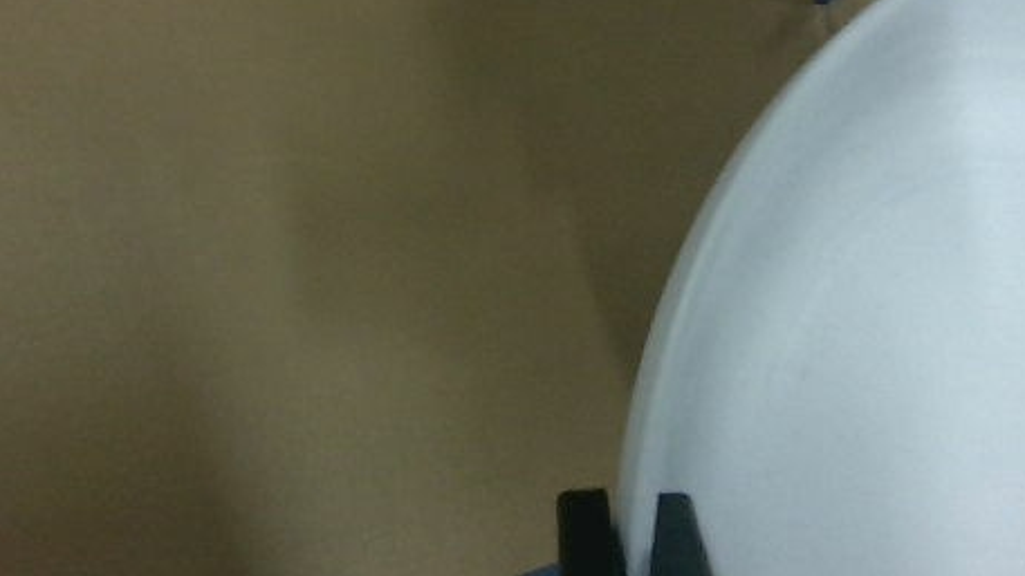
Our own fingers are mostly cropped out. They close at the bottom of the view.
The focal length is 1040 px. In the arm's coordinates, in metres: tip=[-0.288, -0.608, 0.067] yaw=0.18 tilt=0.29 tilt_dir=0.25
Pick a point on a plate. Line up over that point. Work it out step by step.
Plate: pixel (947, 384)
Going straight down, the gripper lands at: (508, 422)
Gap right in the picture ≈ 0.068 m
Gap up in the picture ≈ 0.017 m
Picture right, in the arm's axes = (cos(yaw), sin(yaw)) = (cos(0.18), sin(0.18)) = (0.984, 0.179)
Picture up, in the arm's axes = (-sin(yaw), cos(yaw)) = (-0.179, 0.984)
Move = gap right × picture right + gap up × picture up = 0.068 × (0.984, 0.179) + 0.017 × (-0.179, 0.984) = (0.064, 0.029) m
New position = tip + move = (-0.288, -0.608) + (0.064, 0.029) = (-0.224, -0.579) m
Length of the move = √(0.064² + 0.029²) = 0.070 m
Lined up already (within 0.02 m)? 0.070 ≥ 0.02, so no
